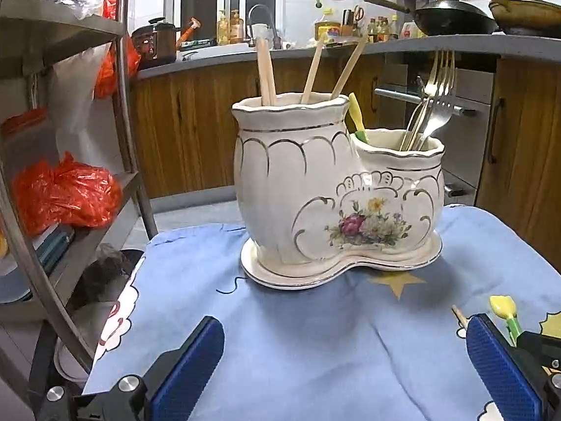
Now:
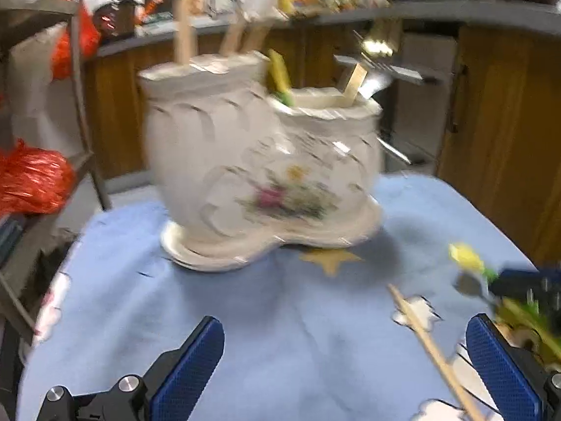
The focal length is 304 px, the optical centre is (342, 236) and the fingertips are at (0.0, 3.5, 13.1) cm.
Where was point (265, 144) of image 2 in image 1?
[350, 177]
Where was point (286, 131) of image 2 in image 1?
[367, 166]
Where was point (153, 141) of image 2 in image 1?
[248, 169]
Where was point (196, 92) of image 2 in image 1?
[290, 126]
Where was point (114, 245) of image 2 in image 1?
[185, 263]
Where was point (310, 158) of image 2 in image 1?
[387, 190]
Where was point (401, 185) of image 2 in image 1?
[453, 216]
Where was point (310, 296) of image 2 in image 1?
[383, 314]
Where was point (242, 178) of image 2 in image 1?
[330, 208]
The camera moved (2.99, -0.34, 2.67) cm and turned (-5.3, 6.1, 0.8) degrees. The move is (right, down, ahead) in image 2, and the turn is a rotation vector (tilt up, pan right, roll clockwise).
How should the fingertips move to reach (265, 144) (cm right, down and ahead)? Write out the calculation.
Match in image 1: (350, 177)
Lens distortion: too large to triangulate
Depth: about 17.6 cm
Right of the camera: about -4.7 cm
Down from the camera: about -5.6 cm
From the fingertips = (right, down, depth) - fingertips = (-4.7, -5.6, 17.6) - (0.0, 3.5, 13.1) = (-4.7, -9.1, 4.5) cm
Would closing now pinch that exact spot? no
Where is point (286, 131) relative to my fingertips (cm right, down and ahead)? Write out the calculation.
Match in image 1: (367, 166)
Lens distortion: small
Corrected for the turn = (367, 166) rotated by (5.3, -6.1, -0.8) degrees = (334, 136)
Parallax in x = 334 - 286 = 48 px
Pixels from centre = 334 - 342 = -8 px
Depth = (focal length * move right - pixels from centre * move ahead) / parallax = (304 * 2.99 - (-8) * 2.67) / 48 = (908.96 - (-21.36)) / 48 = 930.32 / 48 = 19.4 cm
Right of the camera: about -3.8 cm
Down from the camera: about -7.1 cm
From the fingertips = (right, down, depth) - fingertips = (-3.8, -7.1, 19.4) - (0.0, 3.5, 13.1) = (-3.8, -10.6, 6.3) cm
Would closing now pinch that exact spot? no
